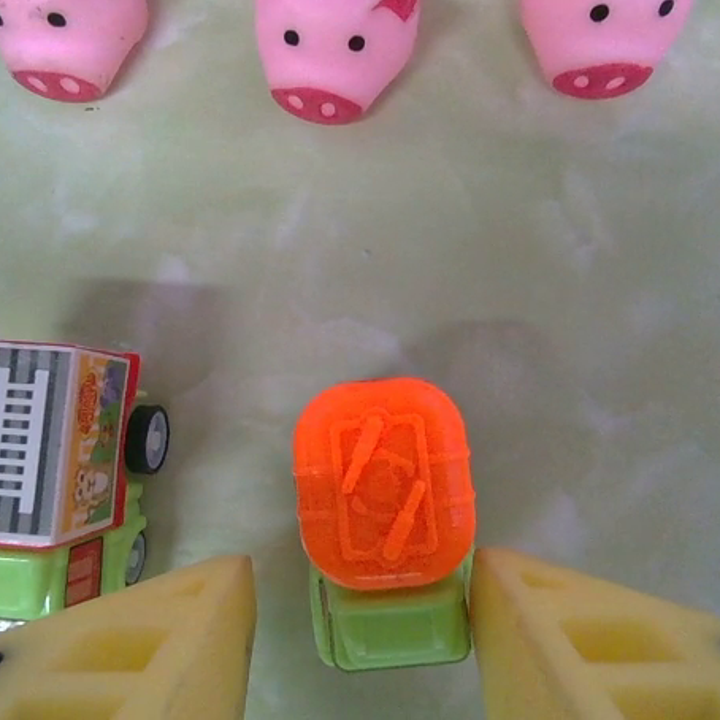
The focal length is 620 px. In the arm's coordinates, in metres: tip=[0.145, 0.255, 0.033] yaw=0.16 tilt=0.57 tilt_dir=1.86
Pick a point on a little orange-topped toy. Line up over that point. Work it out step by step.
Little orange-topped toy: pixel (384, 479)
Where the gripper would land: (363, 582)
Error right in the picture ≈ 0.005 m
Error up in the picture ≈ 0.015 m
Picture right, in the arm's axes = (cos(yaw), sin(yaw)) = (cos(0.16), sin(0.16)) = (0.987, 0.159)
Picture up, in the arm's axes = (-sin(yaw), cos(yaw)) = (-0.159, 0.987)
Move = error right × picture right + error up × picture up = 0.005 × (0.987, 0.159) + 0.015 × (-0.159, 0.987) = (0.003, 0.016) m
New position = tip + move = (0.145, 0.255) + (0.003, 0.016) = (0.148, 0.271) m
Length of the move = √(0.003² + 0.016²) = 0.016 m
Already lined up (within 0.02 m)? 0.016 < 0.02, so yes
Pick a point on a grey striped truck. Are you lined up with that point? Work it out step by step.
Grey striped truck: pixel (8, 467)
Where the gripper would land: (363, 582)
Error right in the picture ≈ -0.049 m
Error up in the picture ≈ 0.018 m
Picture right, in the arm's axes = (cos(yaw), sin(yaw)) = (cos(0.16), sin(0.16)) = (0.987, 0.159)
Picture up, in the arm's axes = (-sin(yaw), cos(yaw)) = (-0.159, 0.987)
Move = error right × picture right + error up × picture up = -0.049 × (0.987, 0.159) + 0.018 × (-0.159, 0.987) = (-0.051, 0.010) m
New position = tip + move = (0.145, 0.255) + (-0.051, 0.010) = (0.094, 0.265) m
Length of the move = √((-0.051)² + 0.010²) = 0.052 m
Lined up (within 0.02 m)? 0.052 ≥ 0.02, so no
